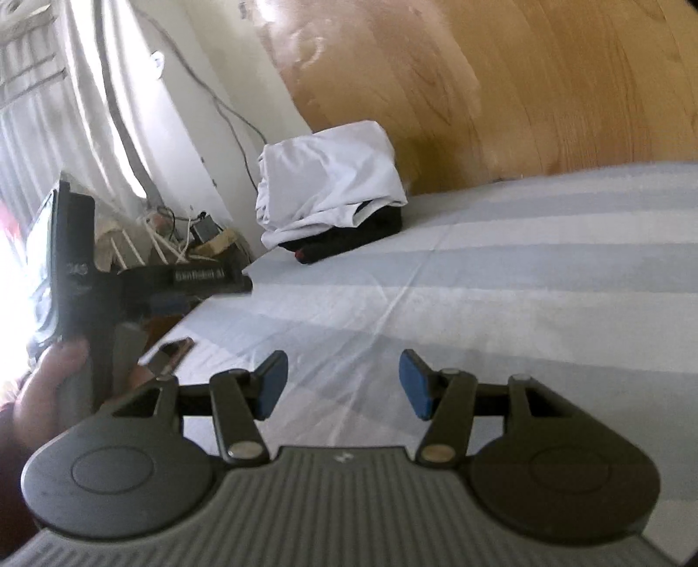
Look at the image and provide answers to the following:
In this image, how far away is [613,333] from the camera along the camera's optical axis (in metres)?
0.121

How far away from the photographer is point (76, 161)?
808mm

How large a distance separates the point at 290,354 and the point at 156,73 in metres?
0.752

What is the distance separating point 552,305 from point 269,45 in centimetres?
66.9

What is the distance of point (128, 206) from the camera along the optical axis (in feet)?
2.898

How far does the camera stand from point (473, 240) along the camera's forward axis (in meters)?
0.290

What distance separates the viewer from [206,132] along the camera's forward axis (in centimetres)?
66.2

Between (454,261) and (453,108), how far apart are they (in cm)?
29.6

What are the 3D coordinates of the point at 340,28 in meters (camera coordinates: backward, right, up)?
(-0.428, 0.000, 0.431)

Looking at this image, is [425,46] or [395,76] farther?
[395,76]

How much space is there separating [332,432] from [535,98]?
1.499 feet

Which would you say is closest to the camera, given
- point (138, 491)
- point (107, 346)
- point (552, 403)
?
point (138, 491)

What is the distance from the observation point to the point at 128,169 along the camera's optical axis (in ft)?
2.757

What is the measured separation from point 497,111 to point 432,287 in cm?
31.7

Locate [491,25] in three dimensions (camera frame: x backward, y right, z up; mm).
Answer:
(-298, 204, 345)

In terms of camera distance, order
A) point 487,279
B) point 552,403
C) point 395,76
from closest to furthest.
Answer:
point 552,403 < point 487,279 < point 395,76

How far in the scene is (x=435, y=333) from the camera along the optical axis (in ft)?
0.664

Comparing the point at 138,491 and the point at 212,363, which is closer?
the point at 138,491

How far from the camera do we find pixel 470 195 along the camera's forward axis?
16.50 inches

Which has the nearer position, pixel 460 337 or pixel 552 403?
pixel 552 403

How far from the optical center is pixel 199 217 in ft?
2.264

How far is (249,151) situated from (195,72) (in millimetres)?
262

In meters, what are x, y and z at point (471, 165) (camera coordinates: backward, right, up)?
(-0.460, 0.207, 0.183)
